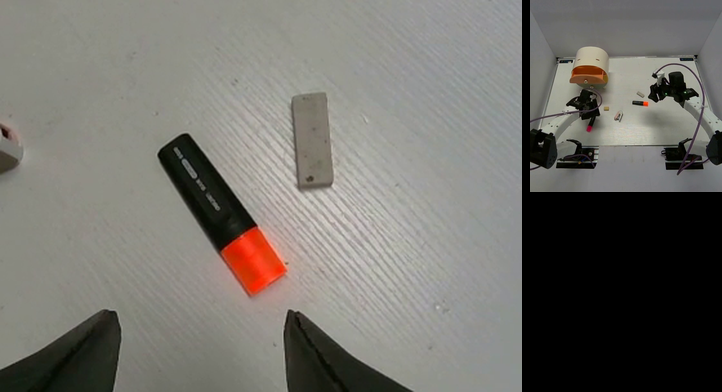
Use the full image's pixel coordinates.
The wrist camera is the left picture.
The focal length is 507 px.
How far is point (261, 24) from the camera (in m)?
0.314
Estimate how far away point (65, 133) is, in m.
0.325
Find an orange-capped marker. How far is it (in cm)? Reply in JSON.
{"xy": [219, 212], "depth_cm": 29.5}
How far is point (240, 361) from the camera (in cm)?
30.5
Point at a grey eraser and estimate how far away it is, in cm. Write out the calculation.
Location: (312, 141)
Endpoints: (308, 93), (316, 186)
Size in pixels = sqrt((316 - 308)**2 + (186 - 93)**2) = 93 px
Real size ~ 5.6 cm
Depth = focal length * real size / size in pixels = 507 * 5.6 / 93 = 30.5 cm
